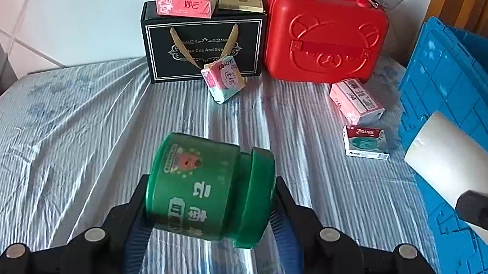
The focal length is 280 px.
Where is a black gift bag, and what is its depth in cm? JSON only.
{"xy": [201, 46], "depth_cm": 62.9}
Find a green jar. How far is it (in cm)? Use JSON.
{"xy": [210, 190], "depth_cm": 8.9}
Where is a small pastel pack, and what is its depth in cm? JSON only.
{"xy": [224, 80], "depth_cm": 61.4}
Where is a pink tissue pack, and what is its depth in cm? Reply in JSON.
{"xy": [186, 2], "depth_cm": 53.3}
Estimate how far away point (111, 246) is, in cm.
7.4
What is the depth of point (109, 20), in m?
0.690
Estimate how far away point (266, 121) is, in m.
0.604
